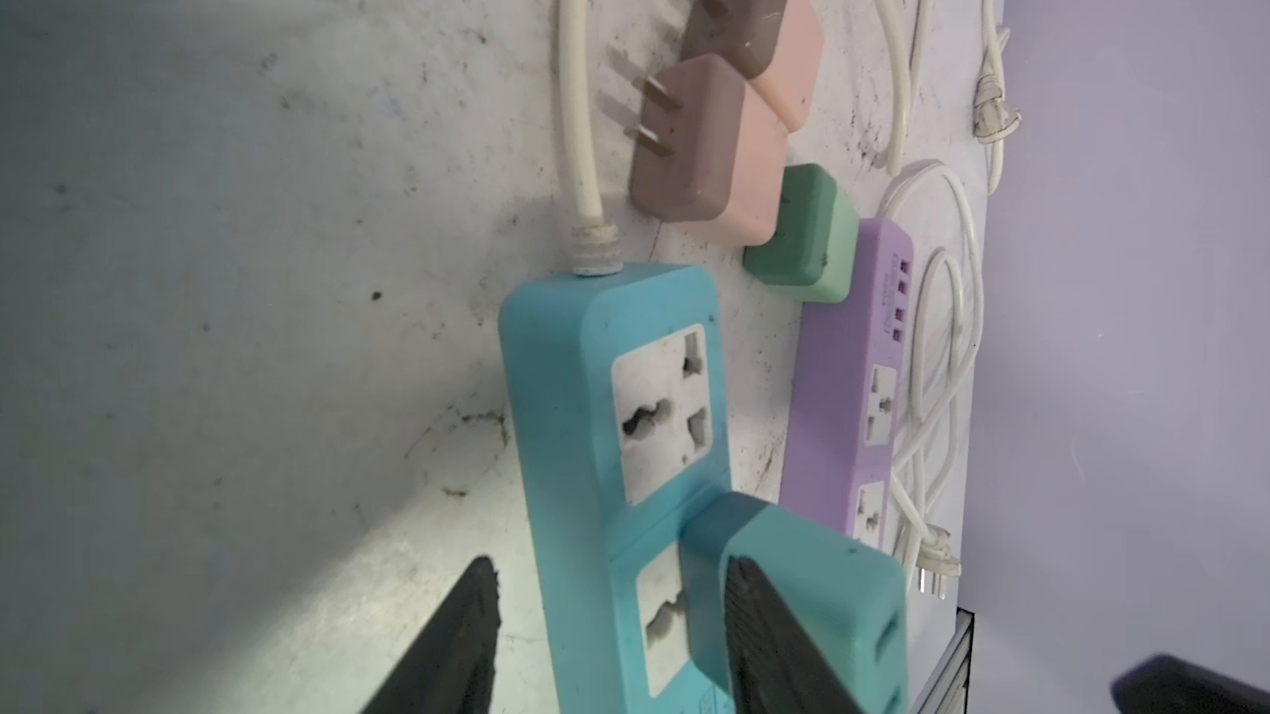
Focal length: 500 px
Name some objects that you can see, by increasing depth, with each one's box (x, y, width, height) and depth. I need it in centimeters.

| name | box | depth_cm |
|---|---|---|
| pink plug adapter | [630, 54, 157, 193] | 13.6 |
| green plug adapter | [743, 164, 117, 139] | 18.0 |
| purple power strip | [780, 219, 133, 329] | 21.3 |

